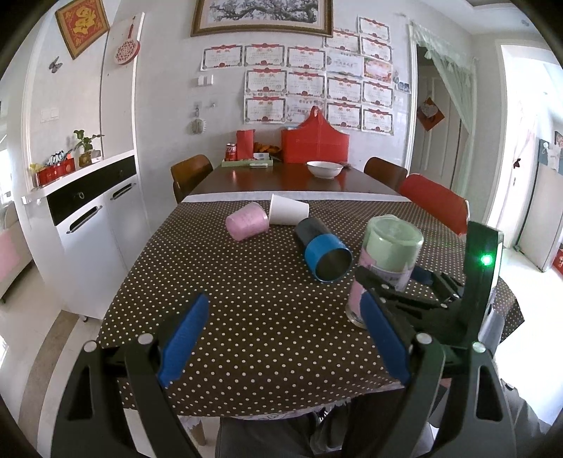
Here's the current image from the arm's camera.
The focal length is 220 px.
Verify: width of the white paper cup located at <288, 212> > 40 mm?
Yes.
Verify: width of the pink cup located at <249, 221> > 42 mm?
Yes.
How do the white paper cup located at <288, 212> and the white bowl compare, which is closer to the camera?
the white paper cup
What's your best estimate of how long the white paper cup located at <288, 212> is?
Around 90 mm long.
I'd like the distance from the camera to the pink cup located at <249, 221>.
Somewhere near 429 mm.
